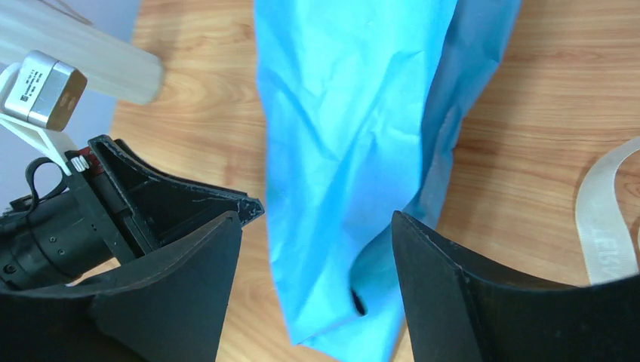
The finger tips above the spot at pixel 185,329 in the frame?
yes
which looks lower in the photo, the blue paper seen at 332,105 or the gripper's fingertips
the gripper's fingertips
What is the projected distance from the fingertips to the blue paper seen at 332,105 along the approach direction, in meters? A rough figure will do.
0.12 meters
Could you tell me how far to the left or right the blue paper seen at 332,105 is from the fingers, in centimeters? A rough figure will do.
2 centimeters to the right
